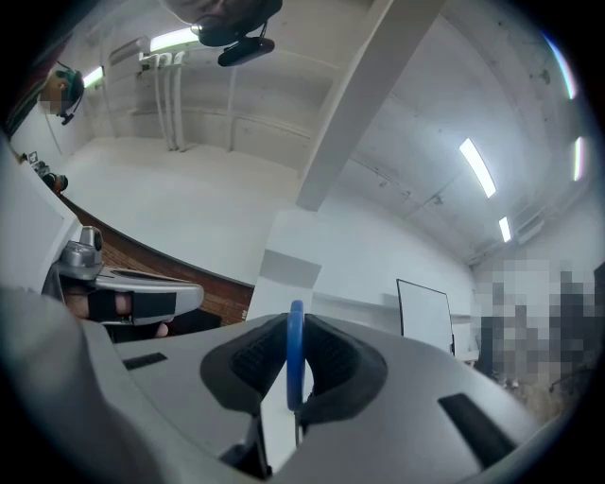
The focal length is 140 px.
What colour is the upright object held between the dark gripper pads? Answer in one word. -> Blue
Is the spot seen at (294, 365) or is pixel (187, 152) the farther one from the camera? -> pixel (187, 152)
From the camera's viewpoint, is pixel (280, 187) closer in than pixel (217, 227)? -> no
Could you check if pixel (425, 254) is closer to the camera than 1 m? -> no
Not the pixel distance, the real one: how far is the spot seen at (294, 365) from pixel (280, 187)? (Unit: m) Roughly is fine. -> ~1.7 m
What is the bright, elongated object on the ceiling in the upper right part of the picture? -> It is a ceiling light that is switched on.
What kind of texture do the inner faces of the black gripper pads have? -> They have a ribbed texture with ridges.
